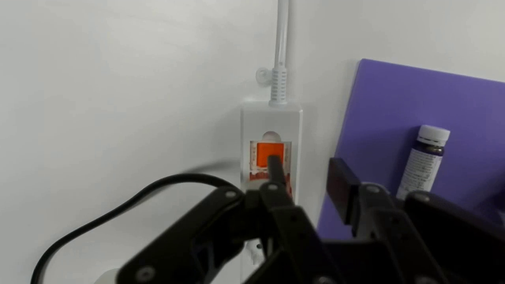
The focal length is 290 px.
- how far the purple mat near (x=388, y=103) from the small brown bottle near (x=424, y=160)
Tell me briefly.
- Around 5.7 centimetres, point to point.
